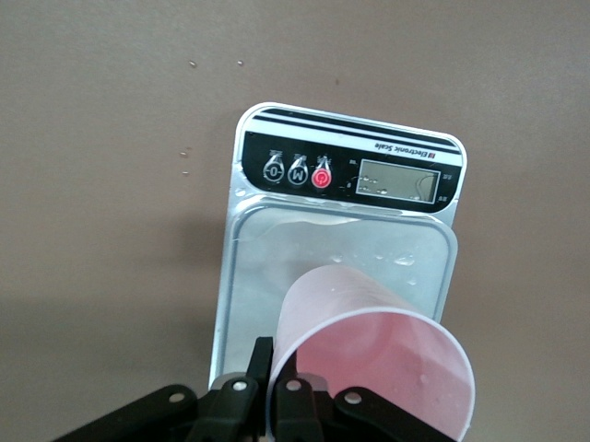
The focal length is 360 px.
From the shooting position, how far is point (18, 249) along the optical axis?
212mm

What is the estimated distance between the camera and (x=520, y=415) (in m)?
0.313

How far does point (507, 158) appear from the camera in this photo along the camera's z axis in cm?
24.9

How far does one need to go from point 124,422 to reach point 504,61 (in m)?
0.276

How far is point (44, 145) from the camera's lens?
0.199m

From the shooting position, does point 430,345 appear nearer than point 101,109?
Yes

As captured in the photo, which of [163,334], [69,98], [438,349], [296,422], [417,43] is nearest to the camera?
[296,422]

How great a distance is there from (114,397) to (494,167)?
1.027ft

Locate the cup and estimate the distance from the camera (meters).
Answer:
(372, 368), 0.203 meters

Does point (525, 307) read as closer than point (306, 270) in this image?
No

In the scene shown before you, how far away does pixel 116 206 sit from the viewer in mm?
215

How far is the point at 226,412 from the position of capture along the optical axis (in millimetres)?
100

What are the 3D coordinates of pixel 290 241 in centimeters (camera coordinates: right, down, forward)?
(-0.4, 1.0, 21.8)

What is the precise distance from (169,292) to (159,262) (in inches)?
0.86

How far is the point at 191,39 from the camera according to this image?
197 mm

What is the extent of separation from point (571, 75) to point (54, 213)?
0.343 metres

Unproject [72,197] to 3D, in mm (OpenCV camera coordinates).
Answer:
(-133, -16, 210)

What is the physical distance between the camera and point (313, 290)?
7.10 inches
